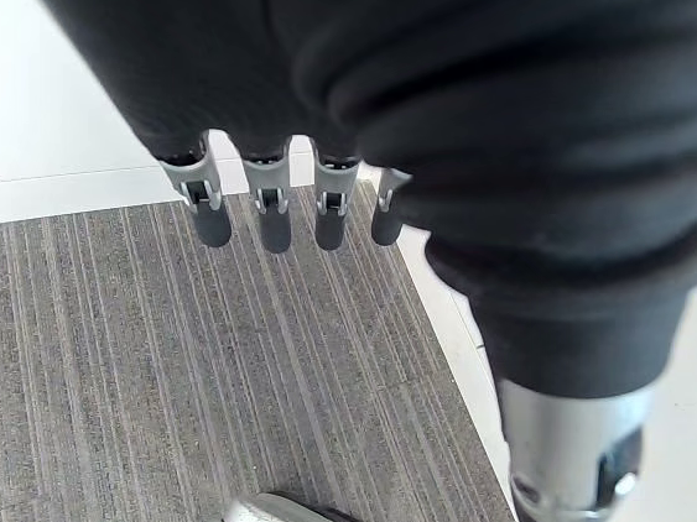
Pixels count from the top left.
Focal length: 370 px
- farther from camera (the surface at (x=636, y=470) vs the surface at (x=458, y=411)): The surface at (x=458, y=411).
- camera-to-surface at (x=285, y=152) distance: 141 mm.
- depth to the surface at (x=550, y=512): 76 mm.
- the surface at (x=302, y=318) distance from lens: 624 mm.
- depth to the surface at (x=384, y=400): 594 mm.
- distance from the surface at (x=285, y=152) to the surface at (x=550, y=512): 133 mm.
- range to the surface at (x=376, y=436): 567 mm.
